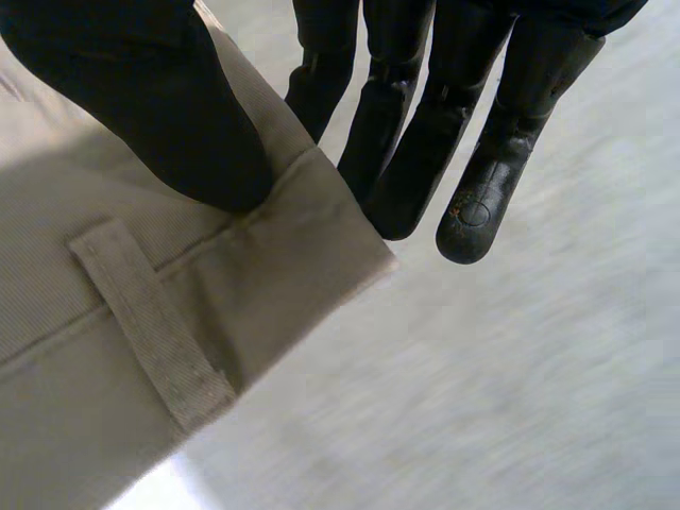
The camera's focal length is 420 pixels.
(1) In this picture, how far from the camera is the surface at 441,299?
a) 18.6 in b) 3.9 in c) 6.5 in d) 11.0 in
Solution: a) 18.6 in
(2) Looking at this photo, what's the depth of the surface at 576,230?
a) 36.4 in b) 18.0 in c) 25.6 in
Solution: b) 18.0 in
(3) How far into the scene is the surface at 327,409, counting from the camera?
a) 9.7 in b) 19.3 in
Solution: b) 19.3 in
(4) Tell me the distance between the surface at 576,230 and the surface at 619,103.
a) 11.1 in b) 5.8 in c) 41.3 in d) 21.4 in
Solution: b) 5.8 in
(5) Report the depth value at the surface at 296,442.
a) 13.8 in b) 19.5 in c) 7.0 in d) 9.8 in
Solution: b) 19.5 in
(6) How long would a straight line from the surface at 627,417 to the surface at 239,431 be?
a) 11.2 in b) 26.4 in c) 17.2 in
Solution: c) 17.2 in
